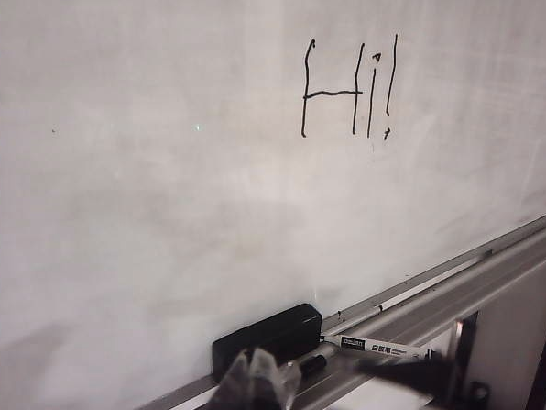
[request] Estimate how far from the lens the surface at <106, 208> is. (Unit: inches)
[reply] 12.5
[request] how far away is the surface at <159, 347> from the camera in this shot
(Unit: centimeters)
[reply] 38.9
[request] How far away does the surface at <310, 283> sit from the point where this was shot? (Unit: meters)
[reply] 0.485
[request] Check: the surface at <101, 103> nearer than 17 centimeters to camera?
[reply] No
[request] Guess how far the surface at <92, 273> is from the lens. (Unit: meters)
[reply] 0.328
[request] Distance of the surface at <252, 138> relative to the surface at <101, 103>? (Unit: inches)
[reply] 5.0
